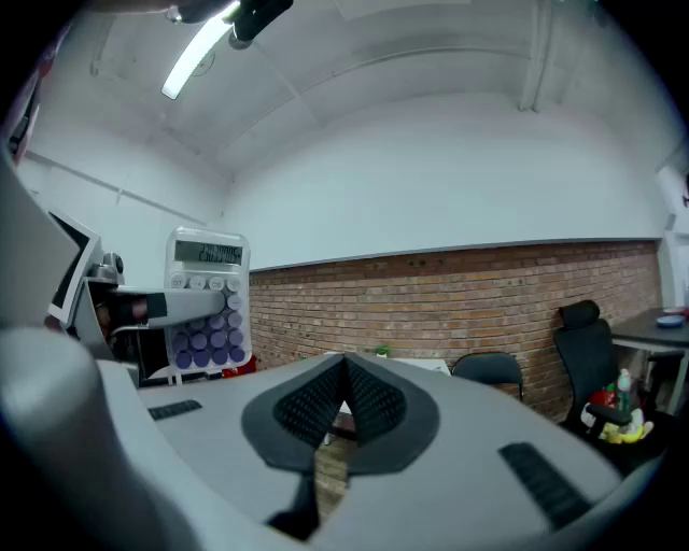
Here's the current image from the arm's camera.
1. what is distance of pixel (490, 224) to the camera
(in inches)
It's 28.9 inches away.
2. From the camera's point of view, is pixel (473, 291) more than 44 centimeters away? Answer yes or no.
yes
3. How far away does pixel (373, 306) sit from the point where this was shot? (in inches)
It's 42.6 inches away.
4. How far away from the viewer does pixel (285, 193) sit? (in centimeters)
Roughly 146.3 centimeters.
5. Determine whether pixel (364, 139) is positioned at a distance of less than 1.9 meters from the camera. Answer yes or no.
yes
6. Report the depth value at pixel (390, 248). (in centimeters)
The depth is 96.0 centimeters.
